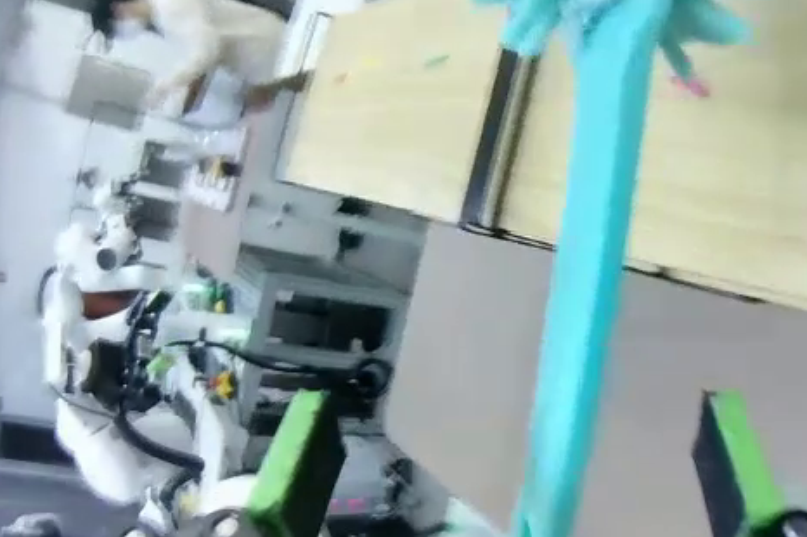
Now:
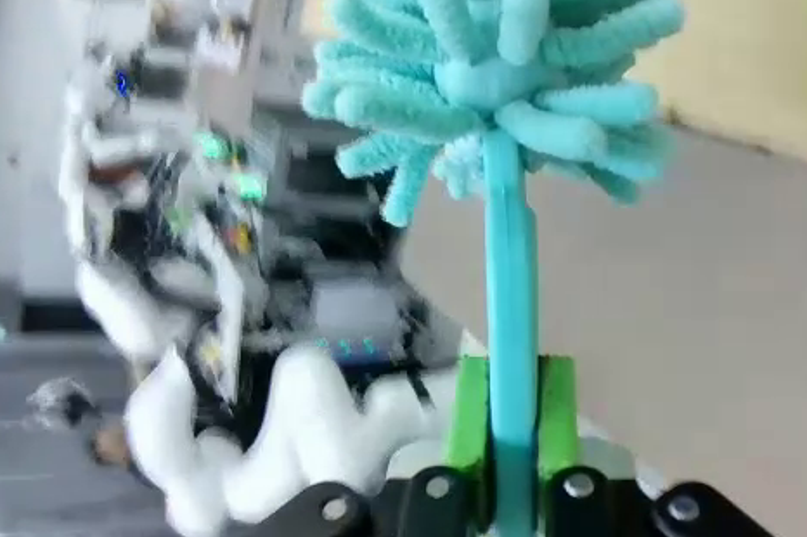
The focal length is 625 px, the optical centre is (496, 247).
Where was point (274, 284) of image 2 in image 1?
[253, 434]
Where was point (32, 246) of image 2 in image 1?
[13, 368]
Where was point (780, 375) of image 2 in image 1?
hidden
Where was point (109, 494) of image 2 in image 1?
out of view
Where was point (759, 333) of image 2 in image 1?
hidden
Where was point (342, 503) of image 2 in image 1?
on the gripper
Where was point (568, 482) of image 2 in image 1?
on the gripper
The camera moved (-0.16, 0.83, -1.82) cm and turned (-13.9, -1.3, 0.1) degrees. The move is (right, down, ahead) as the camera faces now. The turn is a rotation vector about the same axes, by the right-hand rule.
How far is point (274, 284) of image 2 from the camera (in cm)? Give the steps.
In image 1: (253, 434)
Lens distortion: too large to triangulate
Estimated depth ≈ 241.1 cm
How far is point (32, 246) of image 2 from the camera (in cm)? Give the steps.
In image 1: (13, 368)
Lens distortion: too large to triangulate
Estimated depth ≈ 522.9 cm
